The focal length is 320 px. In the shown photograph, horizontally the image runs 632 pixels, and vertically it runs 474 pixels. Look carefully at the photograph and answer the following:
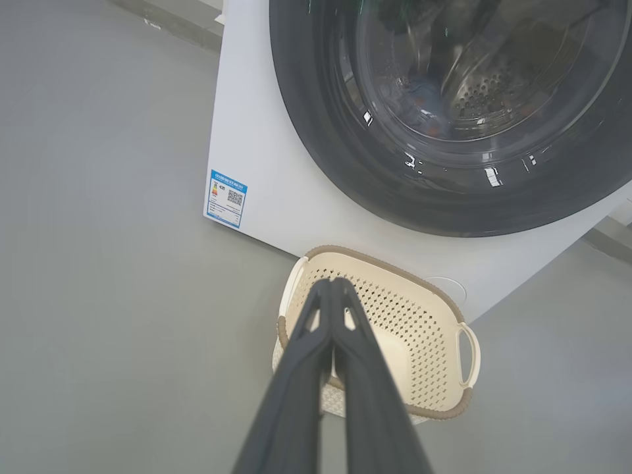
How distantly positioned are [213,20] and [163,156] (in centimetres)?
72.4

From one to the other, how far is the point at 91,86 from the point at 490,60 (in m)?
0.891

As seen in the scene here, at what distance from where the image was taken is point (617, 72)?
11.89 inches

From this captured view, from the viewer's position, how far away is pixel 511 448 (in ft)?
1.674

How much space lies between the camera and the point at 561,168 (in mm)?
361

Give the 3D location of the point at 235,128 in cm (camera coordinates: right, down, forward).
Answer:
(-11.7, -15.7, 47.7)

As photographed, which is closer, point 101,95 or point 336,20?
point 336,20

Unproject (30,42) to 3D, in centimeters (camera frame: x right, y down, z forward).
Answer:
(-74.9, -51.1, 84.9)

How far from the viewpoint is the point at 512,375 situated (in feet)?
2.025

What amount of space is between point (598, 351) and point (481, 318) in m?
0.367

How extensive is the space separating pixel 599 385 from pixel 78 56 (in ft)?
5.036

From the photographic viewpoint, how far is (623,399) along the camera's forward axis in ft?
2.196

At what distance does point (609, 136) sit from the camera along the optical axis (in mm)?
324

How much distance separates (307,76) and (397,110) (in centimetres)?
13.0

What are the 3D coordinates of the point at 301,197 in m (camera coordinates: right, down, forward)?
(-0.024, -0.064, 0.530)

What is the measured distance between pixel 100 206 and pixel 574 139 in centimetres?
71.7

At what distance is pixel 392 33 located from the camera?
37.2cm

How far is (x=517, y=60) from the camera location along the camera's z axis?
346 mm

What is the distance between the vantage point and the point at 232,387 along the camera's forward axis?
45.3 cm

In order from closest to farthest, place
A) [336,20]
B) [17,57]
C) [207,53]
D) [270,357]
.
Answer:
1. [336,20]
2. [270,357]
3. [17,57]
4. [207,53]

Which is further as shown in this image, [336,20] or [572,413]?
[572,413]

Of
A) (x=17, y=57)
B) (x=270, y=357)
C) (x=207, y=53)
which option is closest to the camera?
(x=270, y=357)

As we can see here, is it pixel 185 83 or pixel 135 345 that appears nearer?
pixel 135 345
